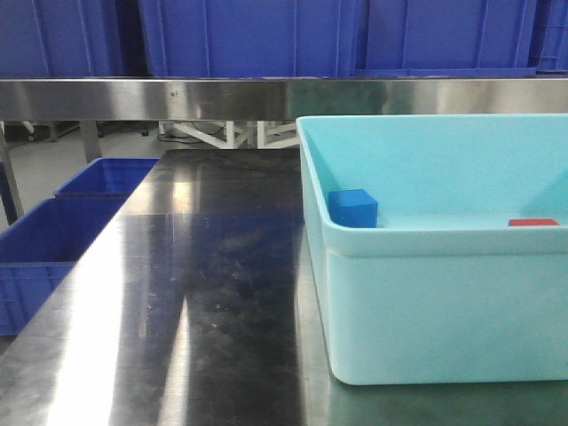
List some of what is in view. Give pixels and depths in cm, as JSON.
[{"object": "blue crate", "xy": [392, 38], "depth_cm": 78.3}, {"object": "stainless steel shelf rail", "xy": [120, 99], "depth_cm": 63.3}, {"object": "blue crate", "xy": [182, 39], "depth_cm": 68.1}, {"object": "blue crate", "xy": [39, 38], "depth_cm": 65.7}]
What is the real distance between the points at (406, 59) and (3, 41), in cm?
66.3
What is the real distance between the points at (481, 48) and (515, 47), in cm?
6.0
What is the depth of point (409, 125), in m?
0.417
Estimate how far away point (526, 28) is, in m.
0.805
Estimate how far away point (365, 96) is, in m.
0.636
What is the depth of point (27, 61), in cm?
67.2
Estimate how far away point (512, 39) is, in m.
0.785
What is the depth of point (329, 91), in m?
0.631
